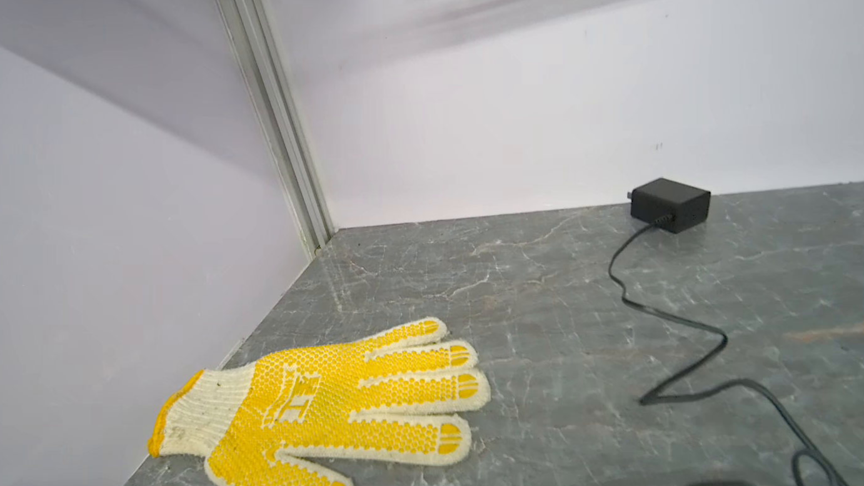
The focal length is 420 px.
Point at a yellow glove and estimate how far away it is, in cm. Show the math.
Location: (342, 399)
Opposite edges: (205, 468), (489, 398)
Apparent size = sqrt((489 - 205)**2 + (468 - 398)**2) = 292 px
Physical size ~ 18.6 cm
Depth = focal length * physical size / apparent size = 420 * 18.6 / 292 = 26.8 cm
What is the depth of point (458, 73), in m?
0.44
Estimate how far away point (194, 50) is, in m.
0.42
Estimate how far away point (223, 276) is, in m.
0.45
